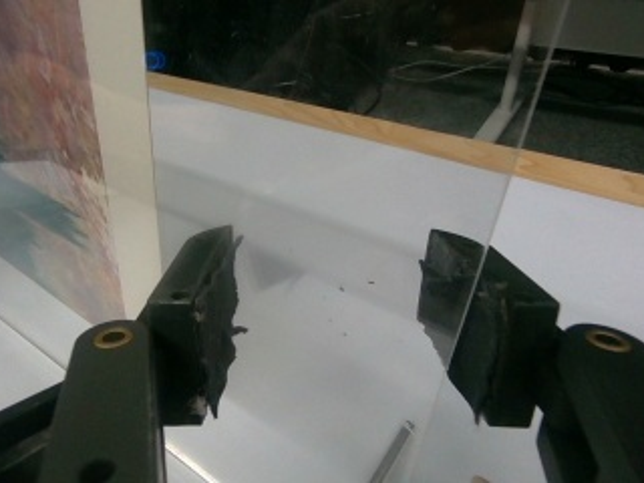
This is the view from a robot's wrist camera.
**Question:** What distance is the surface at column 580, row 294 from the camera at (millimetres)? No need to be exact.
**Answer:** 251

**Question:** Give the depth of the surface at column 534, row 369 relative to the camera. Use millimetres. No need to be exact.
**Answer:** 76

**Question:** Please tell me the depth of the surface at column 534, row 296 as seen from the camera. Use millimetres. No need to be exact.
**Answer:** 75

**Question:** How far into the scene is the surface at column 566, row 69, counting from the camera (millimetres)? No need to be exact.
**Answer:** 1799

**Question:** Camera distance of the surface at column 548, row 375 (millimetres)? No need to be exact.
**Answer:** 75

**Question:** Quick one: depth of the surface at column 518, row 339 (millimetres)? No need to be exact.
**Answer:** 74

